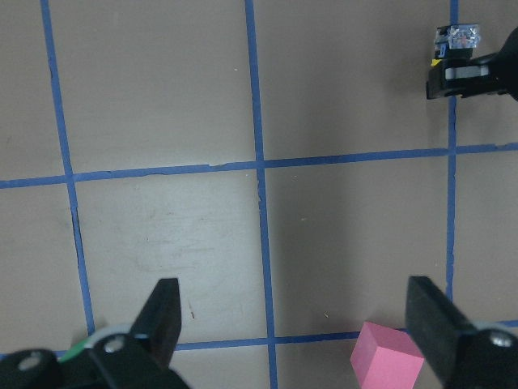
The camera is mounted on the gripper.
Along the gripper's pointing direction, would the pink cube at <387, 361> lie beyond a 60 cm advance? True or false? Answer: False
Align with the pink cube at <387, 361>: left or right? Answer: Right
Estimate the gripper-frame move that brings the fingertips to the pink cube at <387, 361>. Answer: 12.7 cm to the right, 21.5 cm down and 25.2 cm forward
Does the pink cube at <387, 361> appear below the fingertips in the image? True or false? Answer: True
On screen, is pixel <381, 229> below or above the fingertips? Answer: Above
